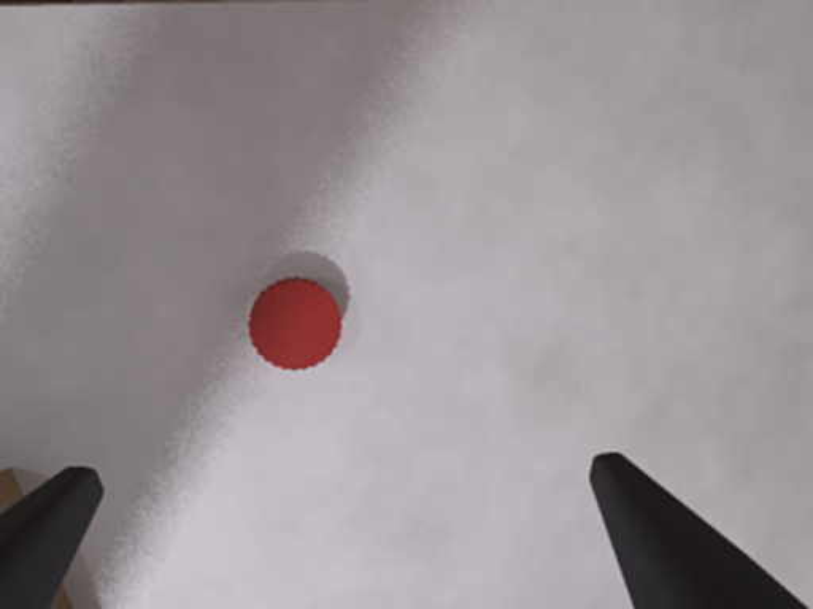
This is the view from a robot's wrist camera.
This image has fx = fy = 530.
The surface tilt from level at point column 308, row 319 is 0 degrees.
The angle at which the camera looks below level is 75 degrees.
